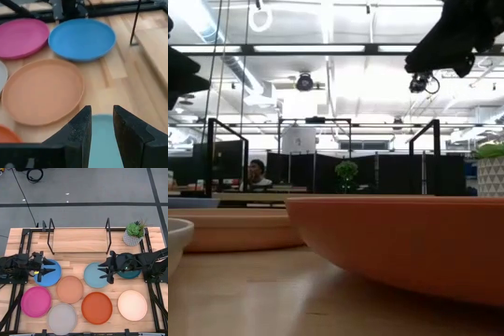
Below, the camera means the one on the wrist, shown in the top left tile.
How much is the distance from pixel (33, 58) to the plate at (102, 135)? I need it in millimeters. About 293 mm apart.
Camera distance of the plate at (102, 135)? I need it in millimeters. Around 294 mm.
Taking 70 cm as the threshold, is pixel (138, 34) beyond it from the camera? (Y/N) N
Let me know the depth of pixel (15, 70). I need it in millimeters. 417 mm from the camera.
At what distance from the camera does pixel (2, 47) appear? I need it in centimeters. 47.3 cm.
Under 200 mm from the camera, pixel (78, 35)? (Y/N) N
